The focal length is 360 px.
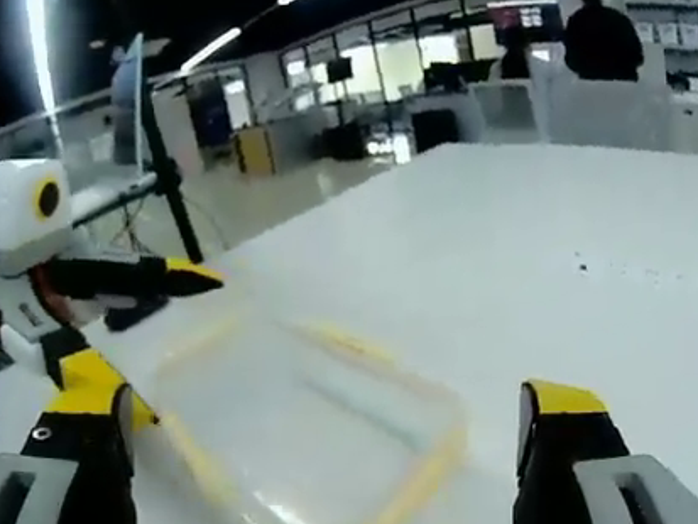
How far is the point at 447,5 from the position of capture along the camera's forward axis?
4202 millimetres

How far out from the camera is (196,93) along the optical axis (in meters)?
4.337

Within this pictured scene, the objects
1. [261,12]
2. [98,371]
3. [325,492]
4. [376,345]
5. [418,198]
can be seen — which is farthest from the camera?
[261,12]

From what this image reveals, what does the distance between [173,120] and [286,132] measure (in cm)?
164.9

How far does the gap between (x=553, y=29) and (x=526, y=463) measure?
3109mm

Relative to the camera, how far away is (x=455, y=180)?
693 millimetres

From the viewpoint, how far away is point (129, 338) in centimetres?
37.5

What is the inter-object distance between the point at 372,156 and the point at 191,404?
4400mm

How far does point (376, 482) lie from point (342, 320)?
18.4cm

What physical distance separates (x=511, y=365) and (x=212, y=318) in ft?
1.052

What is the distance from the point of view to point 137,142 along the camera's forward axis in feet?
1.583

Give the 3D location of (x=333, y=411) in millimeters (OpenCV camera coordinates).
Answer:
(-10, 112, 251)

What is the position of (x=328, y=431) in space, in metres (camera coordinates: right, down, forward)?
(-0.012, 0.121, 0.234)

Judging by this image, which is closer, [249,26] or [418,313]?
[418,313]

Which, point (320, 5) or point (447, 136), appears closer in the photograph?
point (447, 136)

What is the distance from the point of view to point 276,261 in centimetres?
50.9

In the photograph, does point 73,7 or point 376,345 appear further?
point 73,7

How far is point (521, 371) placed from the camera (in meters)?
0.244

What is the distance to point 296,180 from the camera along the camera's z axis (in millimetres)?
4117

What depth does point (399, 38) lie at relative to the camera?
447.6 centimetres

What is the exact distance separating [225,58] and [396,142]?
2875mm

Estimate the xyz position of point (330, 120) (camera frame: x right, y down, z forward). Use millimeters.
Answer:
(-244, -1962, 4718)

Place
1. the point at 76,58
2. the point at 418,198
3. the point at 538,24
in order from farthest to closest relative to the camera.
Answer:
the point at 76,58
the point at 538,24
the point at 418,198
